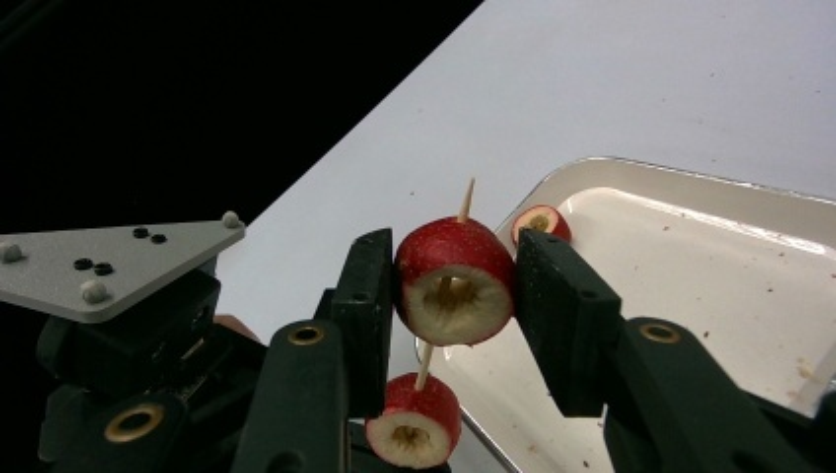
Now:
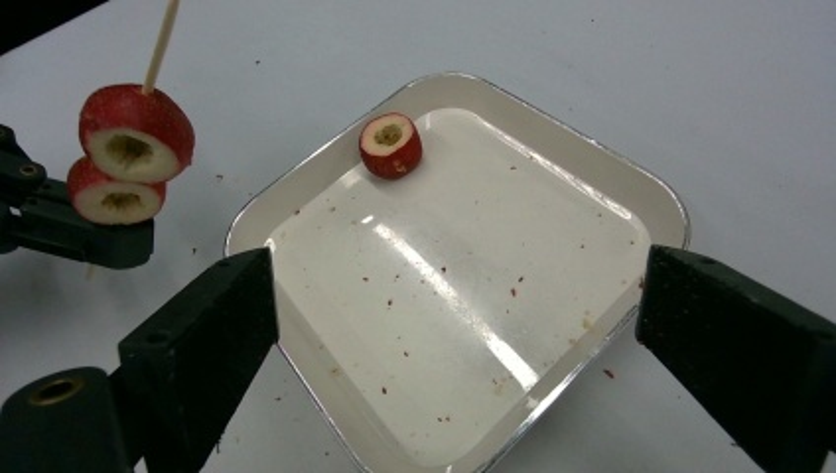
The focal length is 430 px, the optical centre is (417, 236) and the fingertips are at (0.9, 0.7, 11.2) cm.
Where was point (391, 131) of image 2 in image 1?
[538, 222]
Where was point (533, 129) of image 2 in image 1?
[678, 188]
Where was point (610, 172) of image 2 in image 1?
[778, 209]
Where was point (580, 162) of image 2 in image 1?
[740, 207]
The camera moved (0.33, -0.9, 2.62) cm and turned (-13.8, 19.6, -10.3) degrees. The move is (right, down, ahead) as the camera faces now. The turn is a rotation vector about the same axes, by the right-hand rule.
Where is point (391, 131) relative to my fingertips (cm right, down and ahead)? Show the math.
Same point in image 1: (538, 222)
Lens distortion: small
Without the rotation = (538, 222) rotated by (13.8, -19.6, 10.3) degrees = (399, 126)
Parallax in x = 399 - 391 = 8 px, too small to triangulate
Estimated depth ≈ 20.7 cm
Right of the camera = (x - centre x) × depth / focal length = (391 - 417) × 20.7 / 430 = -1.3 cm
Down from the camera = (y - centre y) × depth / focal length = (131 - 236) × 20.7 / 430 = -5.1 cm
From the fingertips = (right, down, depth) - fingertips = (-1.3, -5.1, 20.7) - (0.9, 0.7, 11.2) = (-2.2, -5.8, 9.5) cm
Between the fingers? no
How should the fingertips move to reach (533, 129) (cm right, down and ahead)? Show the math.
Same point in image 1: (678, 188)
Lens distortion: small
Without the rotation = (678, 188) rotated by (13.8, -19.6, 10.3) degrees = (525, 124)
Parallax in x = 525 - 533 = -8 px, too small to triangulate
Estimated depth ≈ 19.9 cm
Right of the camera = (x - centre x) × depth / focal length = (533 - 417) × 19.9 / 430 = 5.4 cm
Down from the camera = (y - centre y) × depth / focal length = (129 - 236) × 19.9 / 430 = -5.0 cm
From the fingertips = (right, down, depth) - fingertips = (5.4, -5.0, 19.9) - (0.9, 0.7, 11.2) = (4.5, -5.7, 8.7) cm
Between the fingers? no
